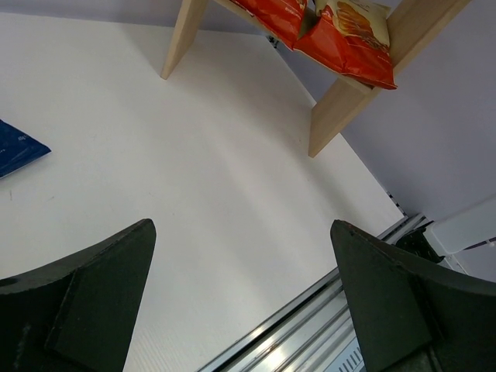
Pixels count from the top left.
How big is the gap between the gripper tips and the blue bag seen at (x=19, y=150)? [centimeters] A rough figure will do.
=> 41 centimeters.
